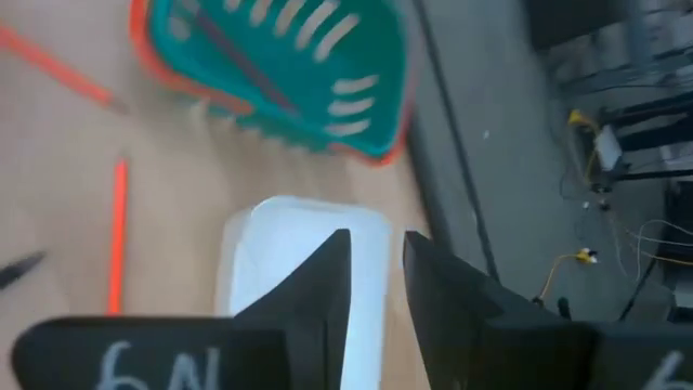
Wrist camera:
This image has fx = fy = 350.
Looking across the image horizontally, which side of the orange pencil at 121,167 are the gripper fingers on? right
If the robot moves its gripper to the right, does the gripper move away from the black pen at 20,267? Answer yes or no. yes
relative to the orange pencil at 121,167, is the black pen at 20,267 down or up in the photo down
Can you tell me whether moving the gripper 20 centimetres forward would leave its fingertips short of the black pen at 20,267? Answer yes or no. no
